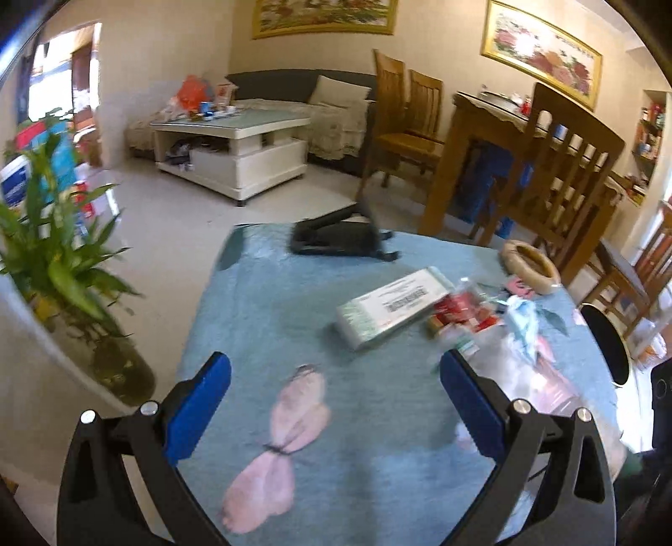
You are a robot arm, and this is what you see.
1. What distance is the point at pixel (269,303) from the camera at? Use m.
Somewhere near 0.284 metres.
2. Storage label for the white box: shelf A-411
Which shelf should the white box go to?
Shelf A-411
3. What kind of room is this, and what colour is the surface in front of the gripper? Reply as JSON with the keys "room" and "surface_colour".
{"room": "living and dining area", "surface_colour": "light blue"}
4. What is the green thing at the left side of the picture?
A leafy plant
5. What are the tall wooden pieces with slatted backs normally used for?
They are chairs, normally used for sitting on.
